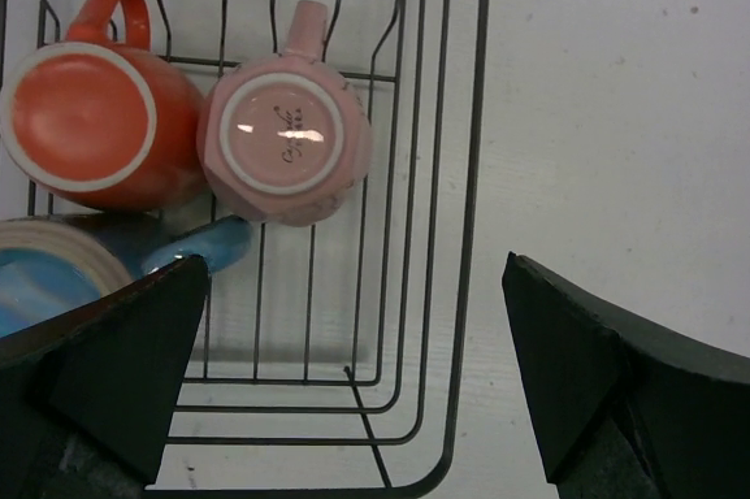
I need the approach-axis distance from the fingertips to the light blue mug. In cm, please.
2.4 centimeters

If the hand keeps moving straight where it points, how far until the fingertips are level with the pink cup at column 285, row 127? In cm, please.
7.6 centimeters

If the hand keeps moving straight where it points, how far until the fingertips are level with the orange-red cup at column 98, row 116? In cm, please.
7.7 centimeters

How far do the fingertips need to slide left or right to match up with the pink cup at column 285, row 127? In cm, please.
Left 2.8 centimeters

